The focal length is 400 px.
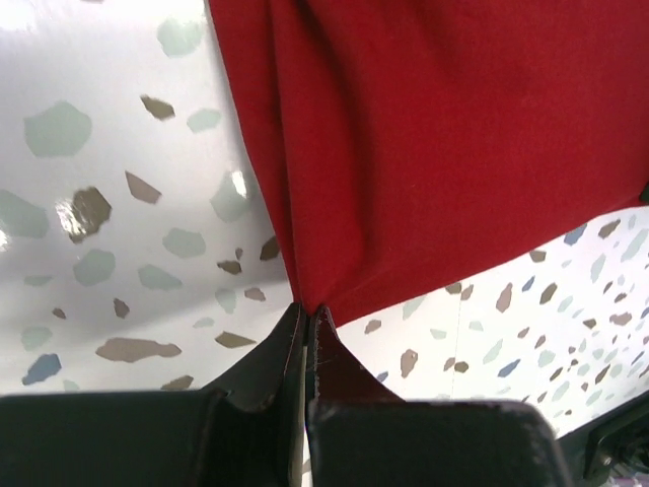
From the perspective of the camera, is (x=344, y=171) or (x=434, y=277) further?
(x=434, y=277)

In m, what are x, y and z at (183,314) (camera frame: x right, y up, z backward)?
(-0.061, -0.028, -0.163)

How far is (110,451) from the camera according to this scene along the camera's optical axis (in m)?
0.031

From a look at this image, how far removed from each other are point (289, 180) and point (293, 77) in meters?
0.036

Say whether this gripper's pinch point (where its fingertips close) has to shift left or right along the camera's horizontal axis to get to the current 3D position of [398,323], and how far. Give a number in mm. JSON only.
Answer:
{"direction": "right", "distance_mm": 44}

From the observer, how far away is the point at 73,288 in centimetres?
14.2

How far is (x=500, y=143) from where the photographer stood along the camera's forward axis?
7.30 inches

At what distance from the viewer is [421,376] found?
9.52 inches

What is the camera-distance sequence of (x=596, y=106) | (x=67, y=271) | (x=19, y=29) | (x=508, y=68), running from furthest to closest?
1. (x=596, y=106)
2. (x=508, y=68)
3. (x=67, y=271)
4. (x=19, y=29)

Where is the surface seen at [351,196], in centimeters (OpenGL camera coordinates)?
(0.9, 2.1, -16.7)

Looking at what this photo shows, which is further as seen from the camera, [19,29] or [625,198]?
[625,198]

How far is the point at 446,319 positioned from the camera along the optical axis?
0.750ft

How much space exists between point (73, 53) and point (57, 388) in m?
0.124

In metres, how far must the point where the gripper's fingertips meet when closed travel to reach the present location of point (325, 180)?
0.052

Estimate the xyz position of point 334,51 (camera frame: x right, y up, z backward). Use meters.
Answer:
(0.001, 0.070, -0.141)

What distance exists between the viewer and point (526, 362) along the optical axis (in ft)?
0.930

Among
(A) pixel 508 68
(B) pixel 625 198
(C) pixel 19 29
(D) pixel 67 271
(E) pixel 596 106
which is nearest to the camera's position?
(C) pixel 19 29

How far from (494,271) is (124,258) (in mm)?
190

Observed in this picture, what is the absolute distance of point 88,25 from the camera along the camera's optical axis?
11.4 cm

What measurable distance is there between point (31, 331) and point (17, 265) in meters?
0.027

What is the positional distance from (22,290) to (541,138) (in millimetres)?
228

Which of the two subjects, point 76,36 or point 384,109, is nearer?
point 76,36

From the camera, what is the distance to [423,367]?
239 mm

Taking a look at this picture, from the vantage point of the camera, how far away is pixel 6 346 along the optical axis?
14.1cm

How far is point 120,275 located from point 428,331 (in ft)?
0.529

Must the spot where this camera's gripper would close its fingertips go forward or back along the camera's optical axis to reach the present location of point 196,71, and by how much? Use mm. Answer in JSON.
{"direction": "back", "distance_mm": 19}

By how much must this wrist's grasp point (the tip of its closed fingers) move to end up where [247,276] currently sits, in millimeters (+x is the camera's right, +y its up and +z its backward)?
(-27, 12, -19)
